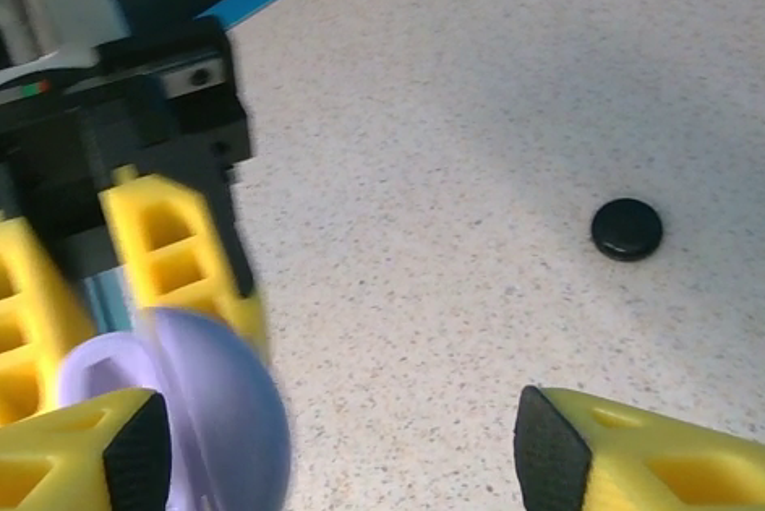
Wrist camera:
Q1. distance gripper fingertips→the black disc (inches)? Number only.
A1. 16.4

